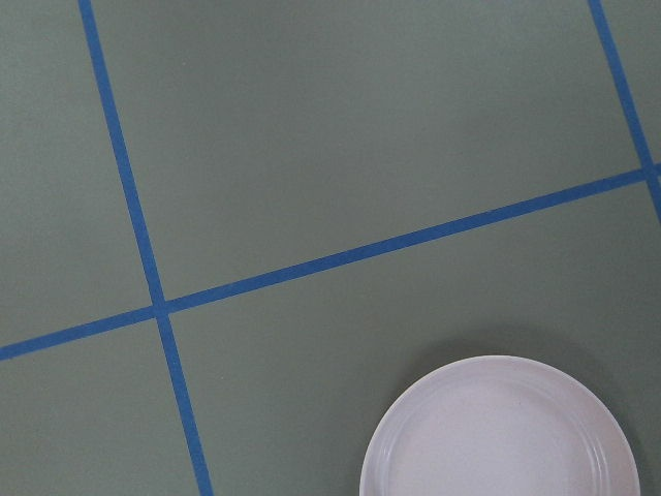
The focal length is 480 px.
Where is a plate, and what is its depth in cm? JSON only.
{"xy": [494, 426], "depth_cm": 36.0}
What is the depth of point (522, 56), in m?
0.384
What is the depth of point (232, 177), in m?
0.381
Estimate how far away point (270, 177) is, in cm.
38.1
